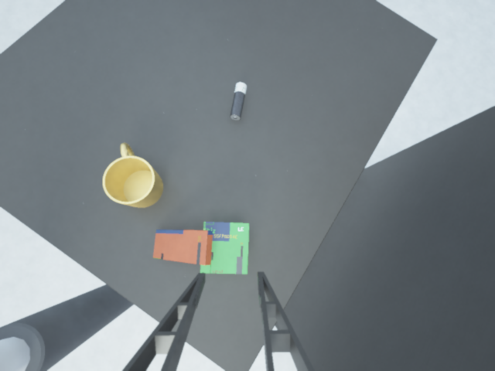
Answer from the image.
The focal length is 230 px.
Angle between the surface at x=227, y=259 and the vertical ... 90°
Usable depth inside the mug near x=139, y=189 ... 62 millimetres
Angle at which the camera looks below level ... 76°
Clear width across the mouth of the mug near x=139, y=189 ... 68 millimetres
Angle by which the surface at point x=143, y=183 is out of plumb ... 90°
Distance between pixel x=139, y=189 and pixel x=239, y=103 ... 239 millimetres
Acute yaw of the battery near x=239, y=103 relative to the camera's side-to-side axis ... 81°
